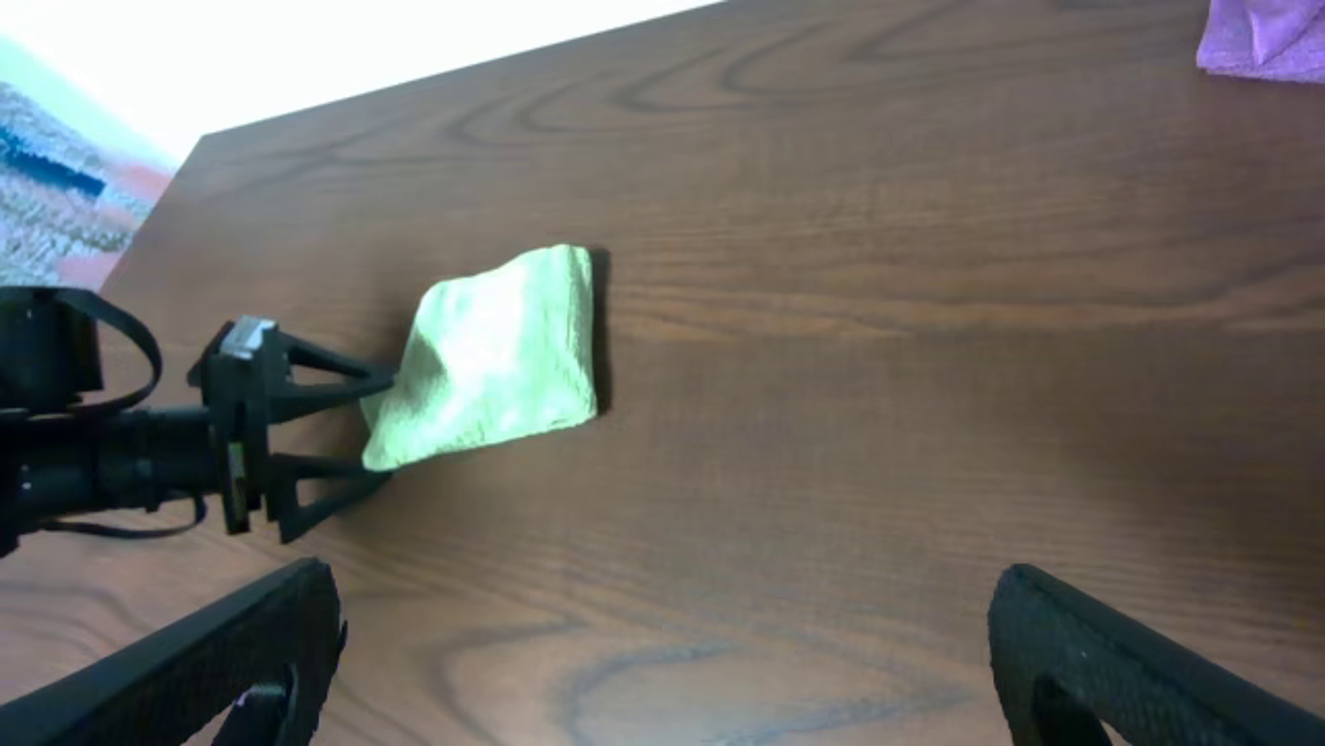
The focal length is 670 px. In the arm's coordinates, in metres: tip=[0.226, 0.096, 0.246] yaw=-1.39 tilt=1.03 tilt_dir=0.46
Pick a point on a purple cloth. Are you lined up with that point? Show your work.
Purple cloth: pixel (1263, 42)
Where the gripper would land, going straight down: (894, 720)
Gap right in the image ~ 0.237 m
Gap up in the image ~ 0.305 m
Image right, in the arm's axes = (cos(yaw), sin(yaw)) = (cos(-1.39), sin(-1.39)) = (0.180, -0.984)
Image up, in the arm's axes = (-sin(yaw), cos(yaw)) = (0.984, 0.180)
Move = gap right * image right + gap up * image up = 0.237 * (0.180, -0.984) + 0.305 * (0.984, 0.180) = (0.343, -0.178) m
Goal = tip + move = (0.226, 0.096) + (0.343, -0.178) = (0.569, -0.082) m
Length of the move = sqrt(0.343**2 + (-0.178)**2) = 0.386 m
Lined up (within 0.02 m)? 0.386 >= 0.02, so no
